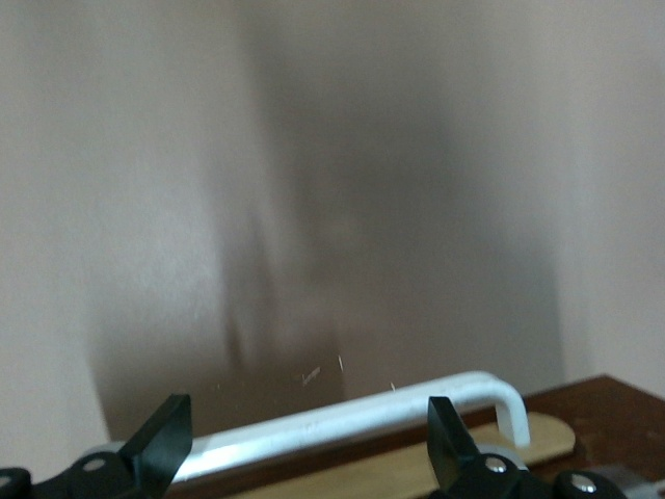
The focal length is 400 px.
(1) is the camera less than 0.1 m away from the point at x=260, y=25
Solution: No
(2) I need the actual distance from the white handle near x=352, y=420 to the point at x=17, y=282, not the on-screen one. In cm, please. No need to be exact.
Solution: 24 cm
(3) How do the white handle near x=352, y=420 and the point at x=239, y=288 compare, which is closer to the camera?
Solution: The white handle near x=352, y=420
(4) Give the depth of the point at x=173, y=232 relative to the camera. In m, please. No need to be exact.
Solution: 0.28 m
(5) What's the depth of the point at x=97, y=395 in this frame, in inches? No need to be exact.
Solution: 11 in
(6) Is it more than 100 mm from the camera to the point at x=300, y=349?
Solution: Yes
